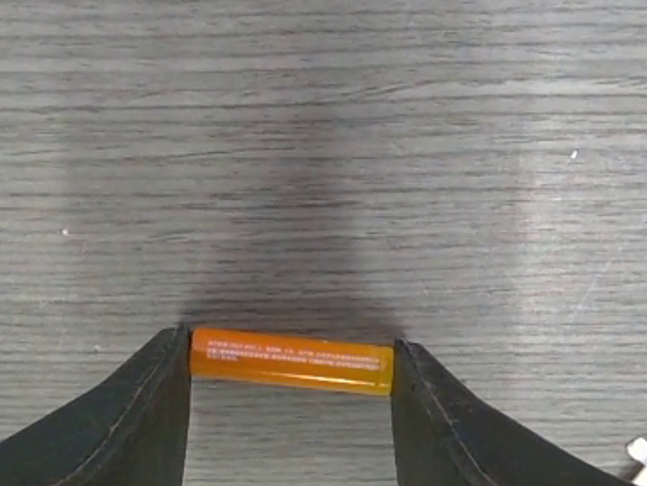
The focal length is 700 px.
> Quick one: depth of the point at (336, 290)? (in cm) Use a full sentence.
The z-distance from the camera to the point at (336, 290) is 14.9 cm.
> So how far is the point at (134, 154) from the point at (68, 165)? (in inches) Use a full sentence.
A string stretched from the point at (134, 154) to the point at (68, 165) would measure 0.5 in.
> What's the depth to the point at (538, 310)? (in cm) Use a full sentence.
The point at (538, 310) lies at roughly 15.1 cm from the camera.
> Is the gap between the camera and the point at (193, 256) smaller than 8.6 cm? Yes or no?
No
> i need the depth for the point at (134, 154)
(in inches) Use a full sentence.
The camera sees the point at (134, 154) at a depth of 5.6 in.
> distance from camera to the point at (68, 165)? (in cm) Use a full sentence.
The point at (68, 165) lies at roughly 14.2 cm from the camera.
